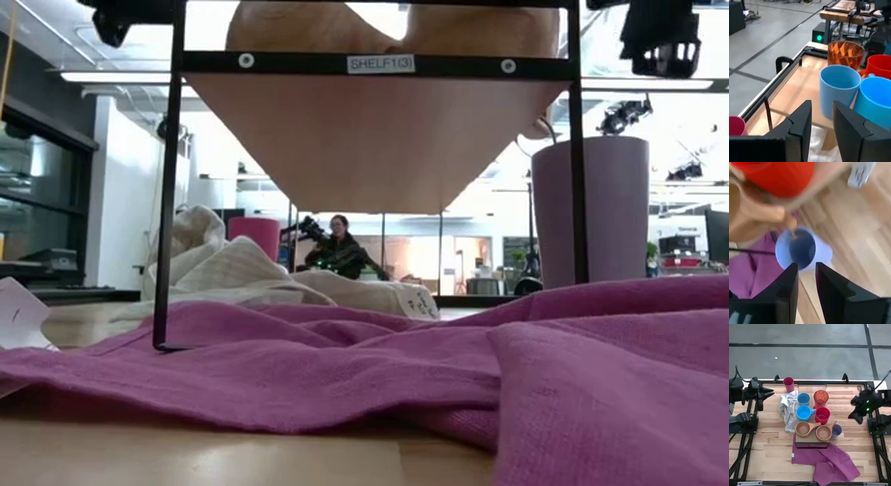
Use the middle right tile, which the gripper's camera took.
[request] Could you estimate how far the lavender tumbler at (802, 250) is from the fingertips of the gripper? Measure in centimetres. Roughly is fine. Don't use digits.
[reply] Eighteen centimetres
